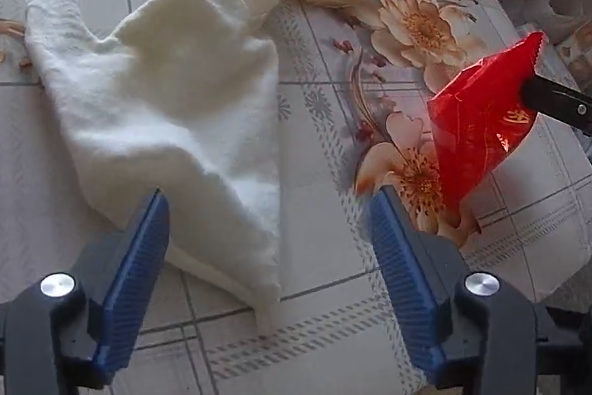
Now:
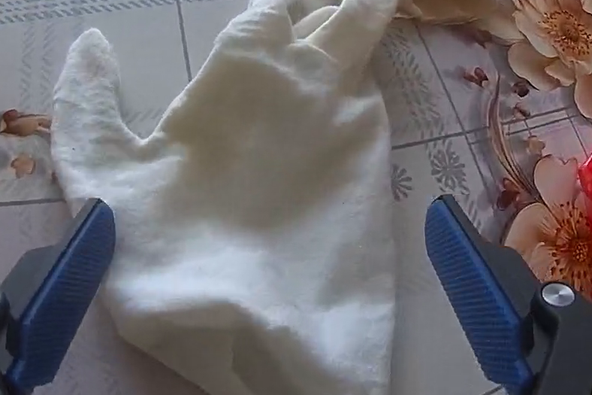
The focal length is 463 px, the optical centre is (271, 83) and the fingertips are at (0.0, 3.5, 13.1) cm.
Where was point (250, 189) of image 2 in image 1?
[179, 86]
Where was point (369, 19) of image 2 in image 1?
out of view
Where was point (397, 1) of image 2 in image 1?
out of view
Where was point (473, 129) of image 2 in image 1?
[339, 81]
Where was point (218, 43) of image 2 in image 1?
out of view
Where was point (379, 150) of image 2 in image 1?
[271, 77]
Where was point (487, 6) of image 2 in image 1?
out of view
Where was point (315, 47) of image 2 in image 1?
out of view
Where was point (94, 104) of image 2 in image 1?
[62, 11]
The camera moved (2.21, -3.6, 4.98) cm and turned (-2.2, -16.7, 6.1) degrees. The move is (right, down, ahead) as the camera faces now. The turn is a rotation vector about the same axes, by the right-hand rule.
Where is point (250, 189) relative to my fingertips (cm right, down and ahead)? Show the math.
Match in image 1: (179, 86)
Lens distortion: small
With the camera's turn undone = (179, 86) rotated by (2.2, 16.7, -6.1) degrees = (315, 71)
Parallax in y = 71 - 189 = -118 px
Pixels from centre = 71 - 83 = -12 px
Depth = (focal length * move down - pixels from centre * move ahead) / parallax = (463 * (-3.6) - (-12) * 4.98) / (-118) = (-1666.8 - (-59.76)) / (-118) = -1607.04 / (-118) = 13.6 cm
Right of the camera = (x - centre x) * depth / focal length = (250 - 271) * 13.6 / 463 = -0.6 cm
Down from the camera = (y - centre y) * depth / focal length = (189 - 83) * 13.6 / 463 = 3.1 cm
Offset = (right, down, depth) - fingertips = (-0.6, 3.1, 13.6) - (0.0, 3.5, 13.1) = (-0.6, -0.4, 0.5) cm
Between the fingers? maybe
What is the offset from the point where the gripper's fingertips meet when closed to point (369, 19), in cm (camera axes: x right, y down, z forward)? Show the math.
Match in image 1: out of view, so can't triangulate
Depth ≈ 15.7 cm
Right of the camera = (x - centre x) * depth / focal length = (369 - 271) * 15.7 / 463 = 3.3 cm
Down from the camera = (y - centre y) * depth / focal length = (19 - 83) * 15.7 / 463 = -2.2 cm
Offset = (right, down, depth) - fingertips = (3.3, -2.2, 15.7) - (0.0, 3.5, 13.1) = (3.3, -5.7, 2.6) cm
Between the fingers? no
